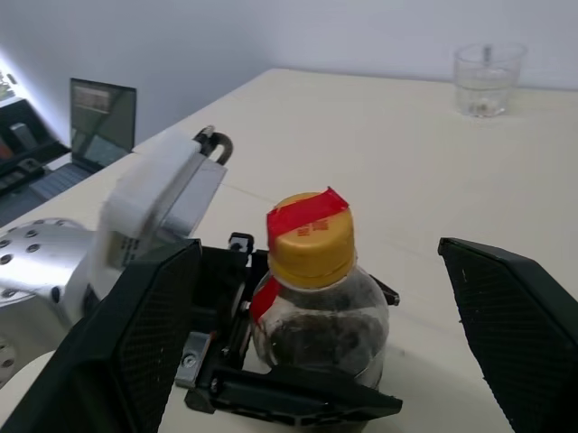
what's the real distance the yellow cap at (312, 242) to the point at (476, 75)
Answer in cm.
49.9 cm
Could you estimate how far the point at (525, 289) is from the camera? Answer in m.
0.068 m
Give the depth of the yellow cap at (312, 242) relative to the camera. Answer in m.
0.108 m
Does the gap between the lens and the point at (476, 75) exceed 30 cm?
yes
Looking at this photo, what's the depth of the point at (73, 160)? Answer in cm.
88.9 cm
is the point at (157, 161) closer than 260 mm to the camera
yes
